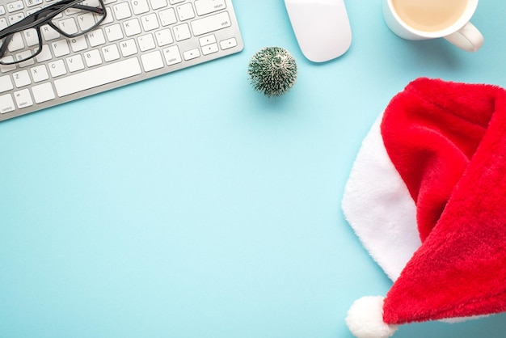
Check the length of the keyboard key at [97, 77].
Answer:
9.1 cm
The green pine tree toy at [272, 71] — how wide is it in reality?
Answer:
4.7 cm
Camera distance of the cup handle at [466, 38]?
Answer:
69.4 cm
If I'm looking through this camera, how far away is the keyboard key at [97, 77]?
Answer:
73.8 cm
Give me the width of the cup handle at [466, 38], please.
Answer:
3.7 cm
What distance is the green pine tree toy at [272, 71] from the camera at?
Answer:
68.0 cm
